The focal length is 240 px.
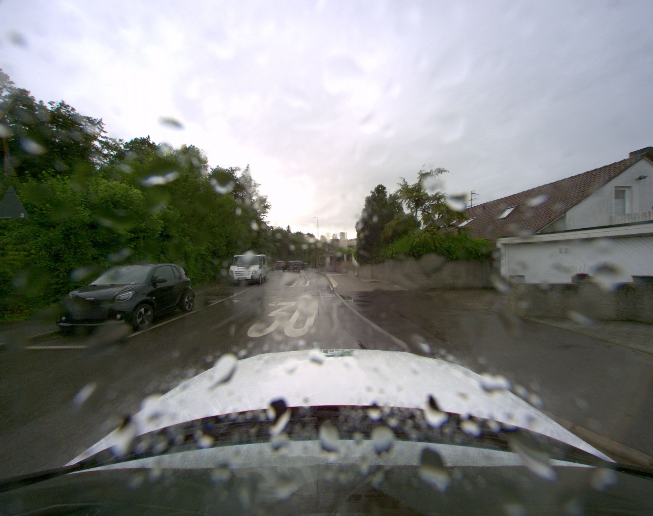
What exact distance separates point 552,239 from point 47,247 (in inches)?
666

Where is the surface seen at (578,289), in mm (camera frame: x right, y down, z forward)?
(6226, 807, 6146)

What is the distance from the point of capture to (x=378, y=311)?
45.2 ft

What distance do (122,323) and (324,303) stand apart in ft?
17.2

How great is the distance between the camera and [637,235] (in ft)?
22.8

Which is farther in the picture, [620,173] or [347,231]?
[347,231]

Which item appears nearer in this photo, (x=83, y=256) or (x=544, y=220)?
(x=83, y=256)

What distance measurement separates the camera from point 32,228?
302 inches

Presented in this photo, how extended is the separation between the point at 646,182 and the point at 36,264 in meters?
25.5

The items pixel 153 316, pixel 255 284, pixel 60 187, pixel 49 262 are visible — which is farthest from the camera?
pixel 255 284

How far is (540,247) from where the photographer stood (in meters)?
9.88

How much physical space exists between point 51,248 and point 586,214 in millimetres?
21377

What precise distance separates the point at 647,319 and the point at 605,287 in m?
1.28

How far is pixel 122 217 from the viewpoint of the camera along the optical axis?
8895 mm

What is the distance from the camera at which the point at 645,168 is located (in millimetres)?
12055

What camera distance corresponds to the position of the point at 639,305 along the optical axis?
241 inches

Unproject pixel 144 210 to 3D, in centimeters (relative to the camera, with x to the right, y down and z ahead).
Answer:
(-817, -200, 1067)

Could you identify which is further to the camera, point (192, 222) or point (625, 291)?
point (192, 222)

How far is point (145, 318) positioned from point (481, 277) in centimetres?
1285

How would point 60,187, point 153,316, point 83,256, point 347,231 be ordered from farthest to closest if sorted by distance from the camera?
point 347,231
point 60,187
point 83,256
point 153,316

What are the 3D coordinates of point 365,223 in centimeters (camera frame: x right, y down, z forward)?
(199, -191, 1427)

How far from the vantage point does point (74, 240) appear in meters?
7.68

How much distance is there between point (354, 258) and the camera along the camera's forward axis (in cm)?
2012
